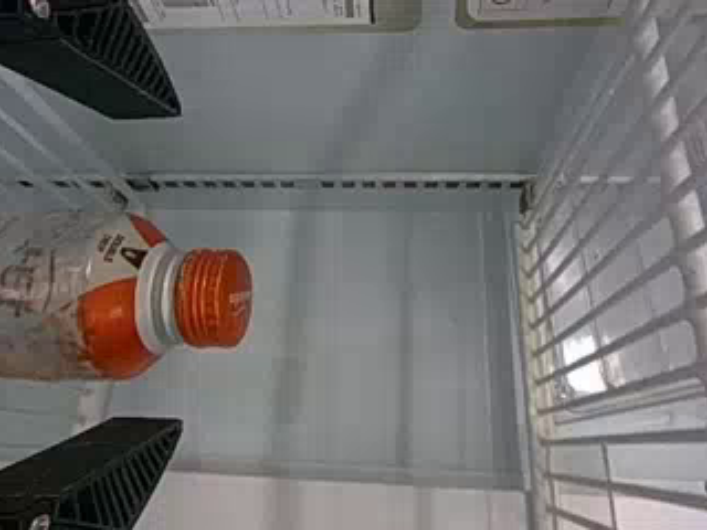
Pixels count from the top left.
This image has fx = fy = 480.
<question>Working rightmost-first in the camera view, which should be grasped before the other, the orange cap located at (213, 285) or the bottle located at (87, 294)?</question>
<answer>The orange cap</answer>
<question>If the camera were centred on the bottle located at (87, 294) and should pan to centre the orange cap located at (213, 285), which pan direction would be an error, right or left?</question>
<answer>Left</answer>
